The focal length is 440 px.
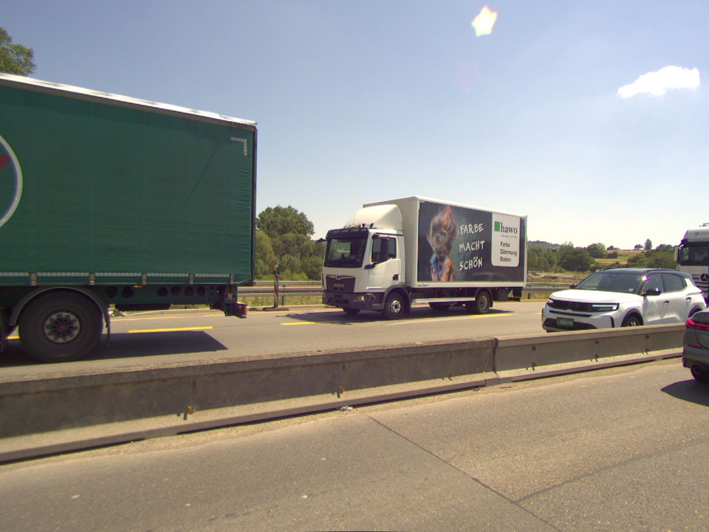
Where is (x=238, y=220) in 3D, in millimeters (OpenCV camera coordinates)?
(-2048, -779, 7742)

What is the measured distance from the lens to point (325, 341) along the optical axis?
8.48 metres

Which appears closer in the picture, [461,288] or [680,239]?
[461,288]

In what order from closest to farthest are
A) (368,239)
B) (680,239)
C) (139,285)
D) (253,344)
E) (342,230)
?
(139,285), (253,344), (368,239), (342,230), (680,239)

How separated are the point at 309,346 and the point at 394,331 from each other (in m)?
2.67

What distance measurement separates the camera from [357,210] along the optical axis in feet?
46.4

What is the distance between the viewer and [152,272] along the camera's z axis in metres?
7.05

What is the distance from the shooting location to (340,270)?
1286cm

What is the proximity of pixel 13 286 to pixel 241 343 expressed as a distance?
139 inches

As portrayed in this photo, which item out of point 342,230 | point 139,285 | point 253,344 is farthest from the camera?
point 342,230

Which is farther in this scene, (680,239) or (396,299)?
(680,239)

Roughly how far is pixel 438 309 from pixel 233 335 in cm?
871

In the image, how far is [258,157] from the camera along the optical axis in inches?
310

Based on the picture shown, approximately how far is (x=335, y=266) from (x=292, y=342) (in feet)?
16.4

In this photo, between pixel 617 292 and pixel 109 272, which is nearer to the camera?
pixel 109 272

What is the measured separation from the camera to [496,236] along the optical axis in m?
15.6

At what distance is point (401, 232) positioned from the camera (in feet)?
42.3

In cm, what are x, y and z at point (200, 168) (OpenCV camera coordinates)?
(-258, -158, 739)

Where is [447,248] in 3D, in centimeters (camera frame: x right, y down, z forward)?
(299, -53, 1395)

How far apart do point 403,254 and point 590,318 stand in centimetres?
549

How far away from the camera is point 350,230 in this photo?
41.9 feet

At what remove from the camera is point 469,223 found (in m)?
14.6

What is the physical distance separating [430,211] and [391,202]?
4.19 feet
